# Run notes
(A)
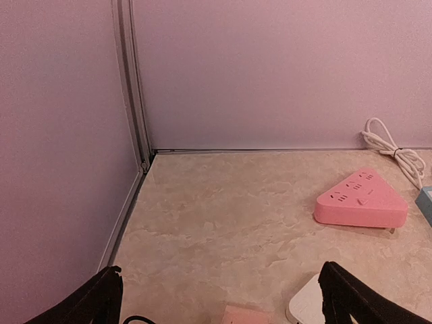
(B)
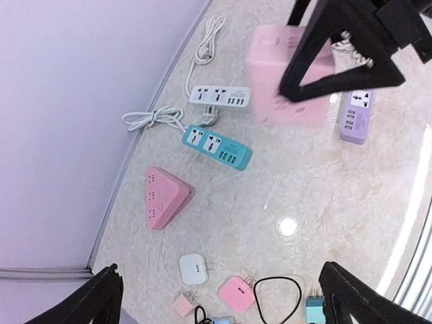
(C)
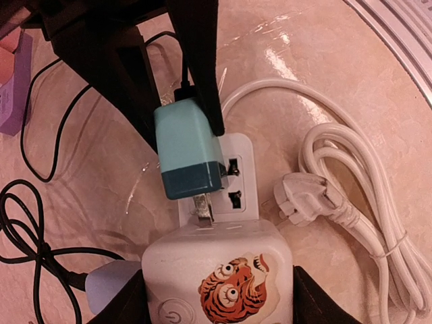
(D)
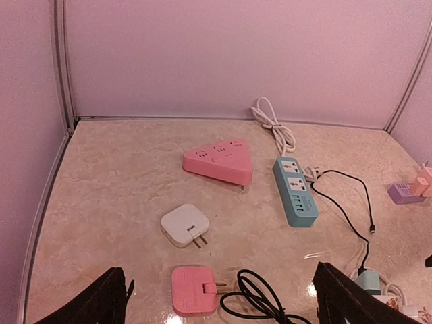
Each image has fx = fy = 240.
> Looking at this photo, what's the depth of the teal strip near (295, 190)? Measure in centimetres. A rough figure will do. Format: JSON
{"value_cm": 42}
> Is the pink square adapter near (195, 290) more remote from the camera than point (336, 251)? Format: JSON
{"value": false}
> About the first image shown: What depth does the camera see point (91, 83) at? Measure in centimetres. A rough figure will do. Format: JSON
{"value_cm": 30}
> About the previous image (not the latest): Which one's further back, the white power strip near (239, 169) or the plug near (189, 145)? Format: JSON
{"value": "white power strip"}
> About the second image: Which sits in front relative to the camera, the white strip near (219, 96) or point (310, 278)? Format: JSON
{"value": "point (310, 278)"}
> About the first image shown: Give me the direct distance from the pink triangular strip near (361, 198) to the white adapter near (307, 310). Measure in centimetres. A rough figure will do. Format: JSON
{"value_cm": 17}
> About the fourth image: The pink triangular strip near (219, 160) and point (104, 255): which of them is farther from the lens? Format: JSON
{"value": "pink triangular strip near (219, 160)"}
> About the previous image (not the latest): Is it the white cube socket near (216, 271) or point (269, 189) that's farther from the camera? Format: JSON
{"value": "point (269, 189)"}
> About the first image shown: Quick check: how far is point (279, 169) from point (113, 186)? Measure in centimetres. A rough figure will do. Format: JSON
{"value_cm": 29}
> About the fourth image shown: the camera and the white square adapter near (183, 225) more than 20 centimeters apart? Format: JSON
{"value": true}
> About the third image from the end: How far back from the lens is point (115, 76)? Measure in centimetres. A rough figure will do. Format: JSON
{"value_cm": 56}
